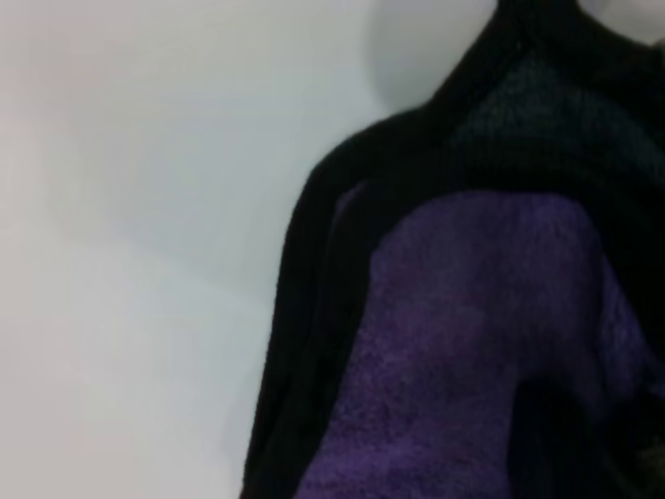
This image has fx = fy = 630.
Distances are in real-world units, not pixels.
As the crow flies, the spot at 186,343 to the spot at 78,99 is 2.3 inches.
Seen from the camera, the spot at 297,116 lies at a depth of 5.1 inches.
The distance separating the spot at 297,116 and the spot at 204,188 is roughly 1.0 inches.
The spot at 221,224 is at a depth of 5.4 inches.
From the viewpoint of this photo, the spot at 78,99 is 5.4 inches away.
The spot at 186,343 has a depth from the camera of 5.7 inches.
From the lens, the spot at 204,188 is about 5.4 inches away.
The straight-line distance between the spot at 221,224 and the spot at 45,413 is 2.6 inches.
